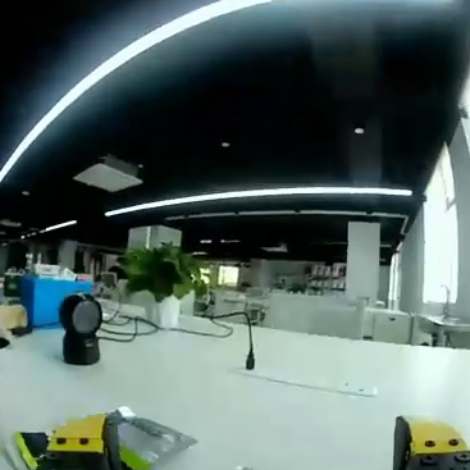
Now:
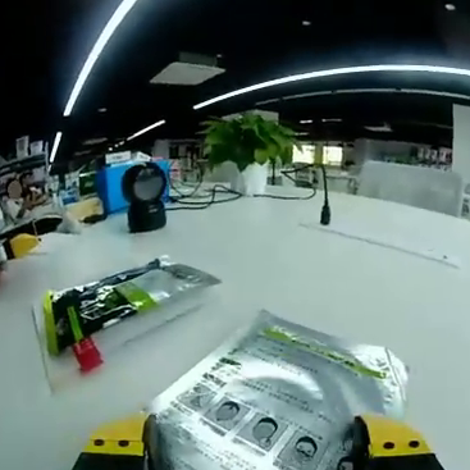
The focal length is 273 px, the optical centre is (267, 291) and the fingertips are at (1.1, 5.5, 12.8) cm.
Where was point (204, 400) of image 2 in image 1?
out of view
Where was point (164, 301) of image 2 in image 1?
[155, 461]
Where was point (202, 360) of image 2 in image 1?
out of view
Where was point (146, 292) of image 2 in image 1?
[136, 452]
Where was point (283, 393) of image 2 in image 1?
out of view
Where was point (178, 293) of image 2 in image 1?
[164, 454]
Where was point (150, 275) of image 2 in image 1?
[126, 431]
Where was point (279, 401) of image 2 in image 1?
out of view
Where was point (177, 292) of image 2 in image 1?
[163, 453]
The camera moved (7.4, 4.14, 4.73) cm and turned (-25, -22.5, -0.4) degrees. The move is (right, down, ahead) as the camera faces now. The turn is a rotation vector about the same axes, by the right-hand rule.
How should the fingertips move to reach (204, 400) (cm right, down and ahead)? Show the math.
Same point in image 1: out of view, so can't triangulate
Depth by eye: about 13.5 cm
Right of the camera: about -3.4 cm
Down from the camera: about 5.9 cm
From the fingertips = (right, down, depth) - fingertips = (-3.4, 5.9, 13.5) - (1.1, 5.5, 12.8) = (-4.5, 0.4, 0.7) cm
Would closing now pinch that exact spot? maybe
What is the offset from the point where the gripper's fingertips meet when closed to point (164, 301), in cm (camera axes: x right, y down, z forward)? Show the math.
Same point in image 1: (155, 461)
Lens distortion: too large to triangulate
Depth by eye: about 20.8 cm
Right of the camera: about -8.2 cm
Down from the camera: about 0.8 cm
From the fingertips = (right, down, depth) - fingertips = (-8.2, 0.8, 20.8) - (1.1, 5.5, 12.8) = (-9.3, -4.7, 8.0) cm
Would closing now pinch that exact spot? no
